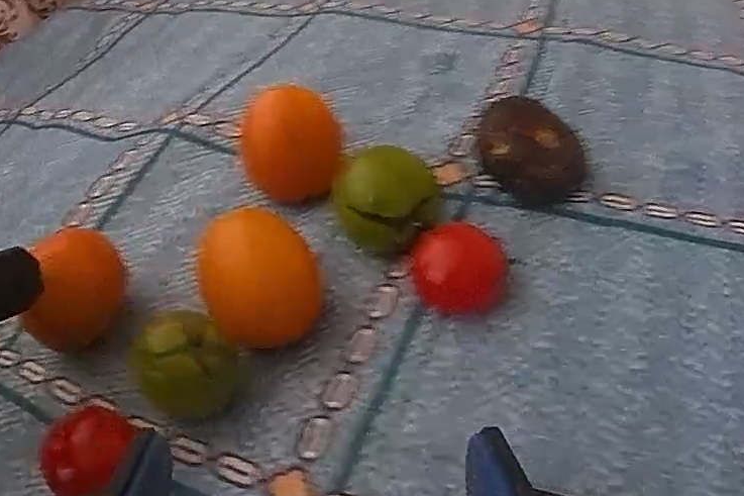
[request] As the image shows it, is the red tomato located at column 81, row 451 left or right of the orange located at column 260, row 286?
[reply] left
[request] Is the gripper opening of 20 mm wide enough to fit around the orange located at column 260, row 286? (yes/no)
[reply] No.
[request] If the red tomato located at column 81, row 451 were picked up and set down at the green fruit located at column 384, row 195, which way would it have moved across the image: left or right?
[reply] right
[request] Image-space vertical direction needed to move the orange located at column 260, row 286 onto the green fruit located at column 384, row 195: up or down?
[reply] up
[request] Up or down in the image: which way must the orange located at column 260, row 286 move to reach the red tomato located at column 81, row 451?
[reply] down
